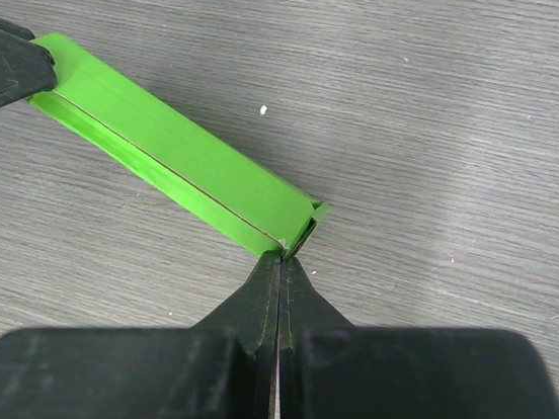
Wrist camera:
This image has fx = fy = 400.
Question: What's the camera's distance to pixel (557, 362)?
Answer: 20.7 cm

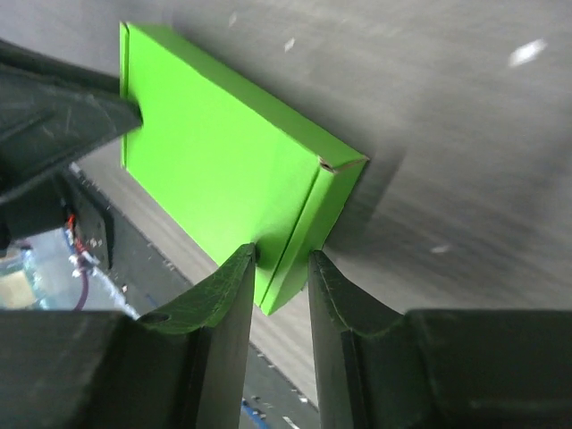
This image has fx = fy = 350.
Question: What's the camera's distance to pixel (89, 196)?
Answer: 33.5 cm

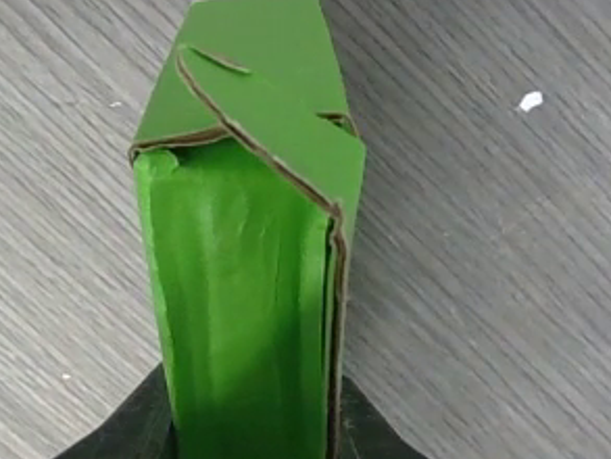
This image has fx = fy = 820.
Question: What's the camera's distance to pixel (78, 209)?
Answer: 19.8 cm

